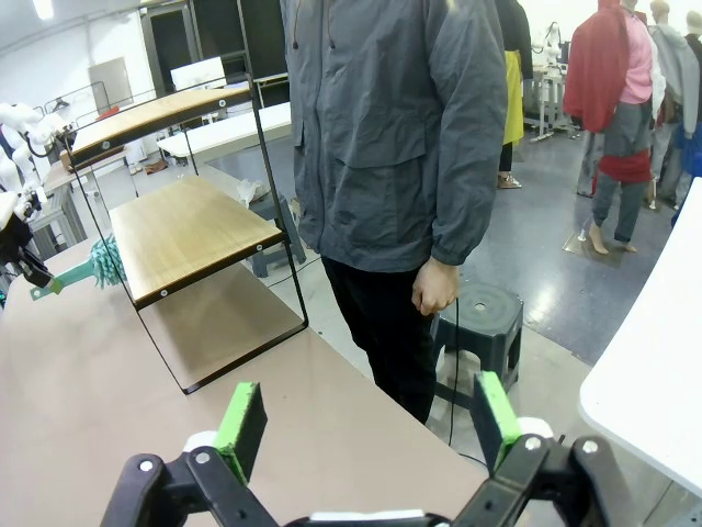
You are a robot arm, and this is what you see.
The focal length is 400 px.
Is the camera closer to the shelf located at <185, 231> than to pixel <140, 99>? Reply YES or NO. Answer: YES.
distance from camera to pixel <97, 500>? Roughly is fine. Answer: Measured from the camera, pixel <97, 500> is 35cm away.
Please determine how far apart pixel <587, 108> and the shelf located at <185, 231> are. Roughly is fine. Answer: Going straight from pixel <587, 108> to the shelf located at <185, 231> covers 206cm.
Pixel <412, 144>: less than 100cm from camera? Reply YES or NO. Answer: YES.
